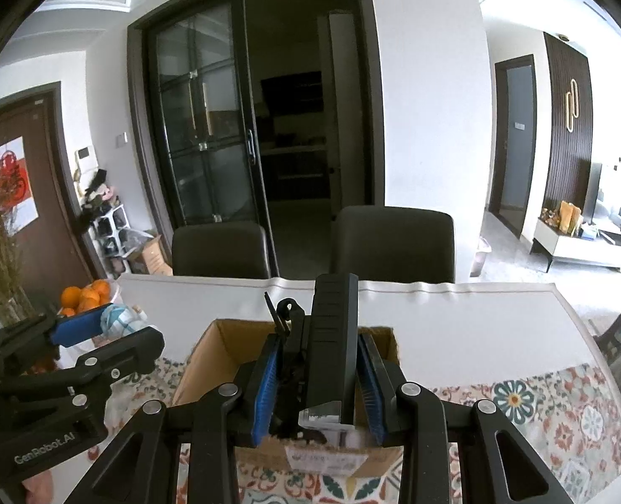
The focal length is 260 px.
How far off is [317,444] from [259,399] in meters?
0.152

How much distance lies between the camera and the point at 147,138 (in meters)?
1.407

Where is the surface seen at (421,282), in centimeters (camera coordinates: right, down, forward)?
(26.9, 7.2, 58.5)

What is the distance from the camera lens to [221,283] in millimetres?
680

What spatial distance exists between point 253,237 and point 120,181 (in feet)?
5.374

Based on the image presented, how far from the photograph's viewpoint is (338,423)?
0.076 metres

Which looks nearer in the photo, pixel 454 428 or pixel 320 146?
pixel 454 428

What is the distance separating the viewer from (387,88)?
1049 mm

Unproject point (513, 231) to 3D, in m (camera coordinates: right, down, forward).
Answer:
(2.434, -0.307, 2.425)

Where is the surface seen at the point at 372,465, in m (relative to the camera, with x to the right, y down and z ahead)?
(0.062, 0.213, 0.190)

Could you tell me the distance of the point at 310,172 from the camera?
10.329 ft

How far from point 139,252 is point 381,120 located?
1.750 m

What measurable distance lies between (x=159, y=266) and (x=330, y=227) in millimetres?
1651

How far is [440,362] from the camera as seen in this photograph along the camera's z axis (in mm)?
387

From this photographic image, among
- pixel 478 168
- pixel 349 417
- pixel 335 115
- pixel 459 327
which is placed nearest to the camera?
pixel 349 417

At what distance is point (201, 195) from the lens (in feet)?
5.460

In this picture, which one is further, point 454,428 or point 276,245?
point 276,245

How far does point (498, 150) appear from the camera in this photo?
2581mm

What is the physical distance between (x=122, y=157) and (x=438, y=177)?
2.090 m

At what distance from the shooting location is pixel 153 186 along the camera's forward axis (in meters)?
1.563

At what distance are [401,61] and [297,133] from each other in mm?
2115

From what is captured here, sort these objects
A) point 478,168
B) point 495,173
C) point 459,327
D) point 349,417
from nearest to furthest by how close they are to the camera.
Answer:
point 349,417, point 459,327, point 478,168, point 495,173

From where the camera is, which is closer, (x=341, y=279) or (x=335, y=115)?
(x=341, y=279)
